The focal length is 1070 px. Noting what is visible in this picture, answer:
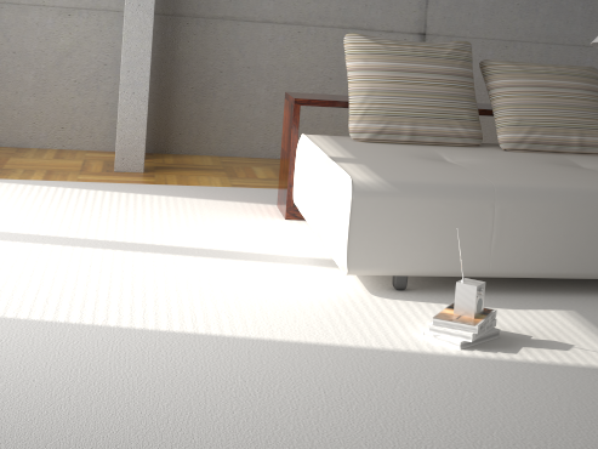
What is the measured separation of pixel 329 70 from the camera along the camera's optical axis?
8643mm

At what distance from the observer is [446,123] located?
6067 mm

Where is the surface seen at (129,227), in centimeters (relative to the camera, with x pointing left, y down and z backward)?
(90, 1, -594)

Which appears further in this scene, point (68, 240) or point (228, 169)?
point (228, 169)

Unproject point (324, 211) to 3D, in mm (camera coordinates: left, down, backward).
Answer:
(-125, -63, -5256)

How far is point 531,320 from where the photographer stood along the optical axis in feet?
15.1

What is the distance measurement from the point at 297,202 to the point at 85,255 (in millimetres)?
1335

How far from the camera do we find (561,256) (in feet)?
16.3

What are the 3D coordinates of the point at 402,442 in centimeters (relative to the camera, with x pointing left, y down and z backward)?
(-31, 64, -330)

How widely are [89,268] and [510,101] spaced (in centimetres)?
260

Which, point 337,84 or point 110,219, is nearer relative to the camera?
point 110,219

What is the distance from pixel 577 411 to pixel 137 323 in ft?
5.61

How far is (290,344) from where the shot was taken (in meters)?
4.15

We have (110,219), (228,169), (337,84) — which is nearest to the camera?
(110,219)

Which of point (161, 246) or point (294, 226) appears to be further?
point (294, 226)

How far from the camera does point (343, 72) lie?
28.4 feet

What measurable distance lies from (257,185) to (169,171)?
0.71 meters

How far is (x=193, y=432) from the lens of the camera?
3.31m

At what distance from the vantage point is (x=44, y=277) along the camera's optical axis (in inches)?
192

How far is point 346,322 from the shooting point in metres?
4.46

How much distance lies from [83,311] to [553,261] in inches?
82.6

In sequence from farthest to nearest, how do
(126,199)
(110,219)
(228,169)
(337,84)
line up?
(337,84)
(228,169)
(126,199)
(110,219)

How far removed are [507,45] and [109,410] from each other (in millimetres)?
6187
